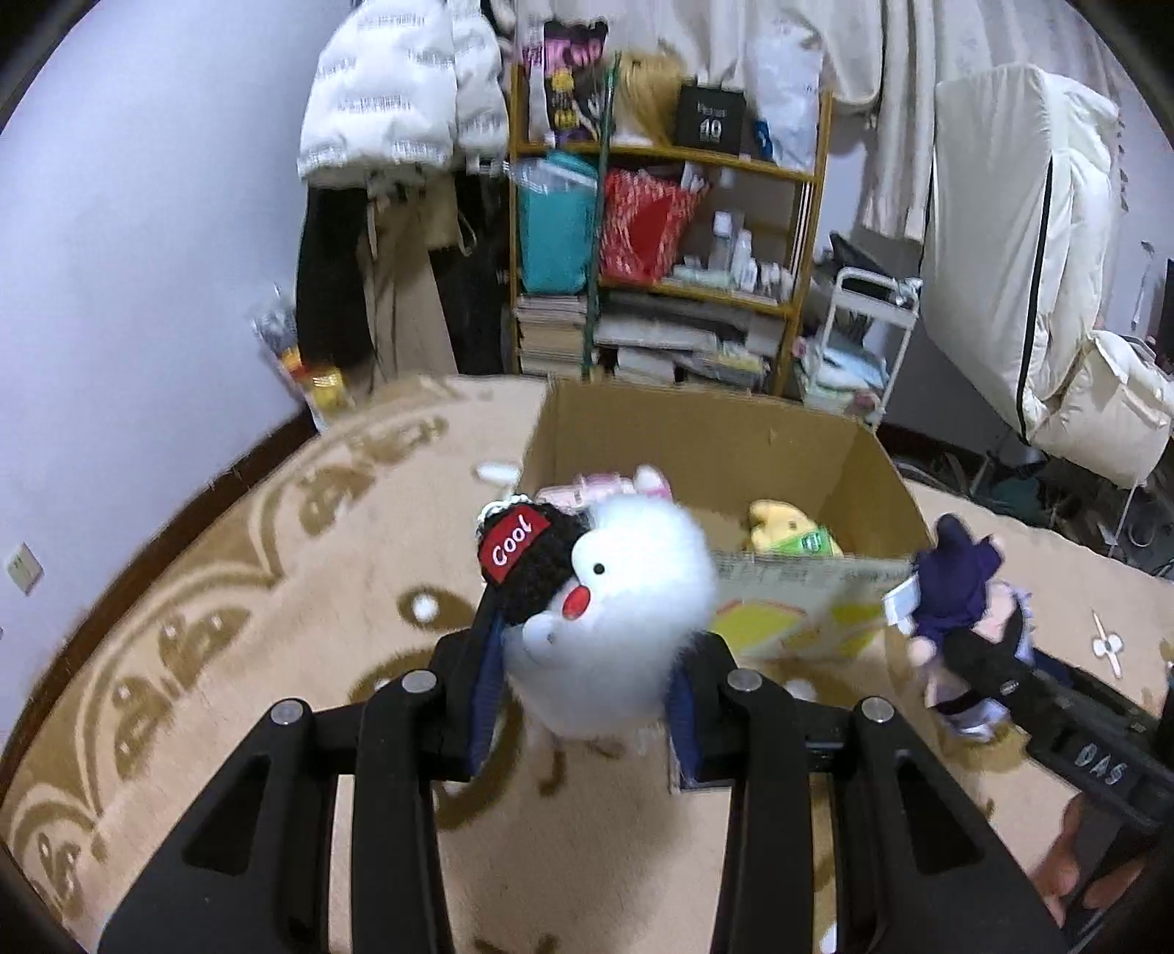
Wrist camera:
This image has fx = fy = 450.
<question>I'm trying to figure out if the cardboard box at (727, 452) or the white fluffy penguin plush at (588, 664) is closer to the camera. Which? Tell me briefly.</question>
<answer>The white fluffy penguin plush, it seems.</answer>
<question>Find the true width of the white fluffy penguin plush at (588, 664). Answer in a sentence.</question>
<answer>I'd say 1.9 inches.</answer>
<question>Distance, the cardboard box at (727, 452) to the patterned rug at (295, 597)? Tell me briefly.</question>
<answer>Looks like 13.4 inches.</answer>
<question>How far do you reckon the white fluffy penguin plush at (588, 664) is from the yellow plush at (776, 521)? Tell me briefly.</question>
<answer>Approximately 10.4 inches.</answer>
